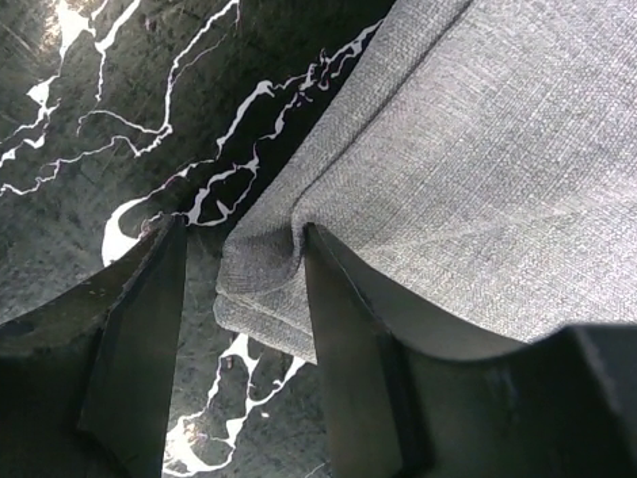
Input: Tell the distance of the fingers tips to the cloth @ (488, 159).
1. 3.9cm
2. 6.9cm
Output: 2.
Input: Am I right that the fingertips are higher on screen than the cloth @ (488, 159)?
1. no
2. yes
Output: 1.
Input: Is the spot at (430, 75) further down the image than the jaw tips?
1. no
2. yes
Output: 1.
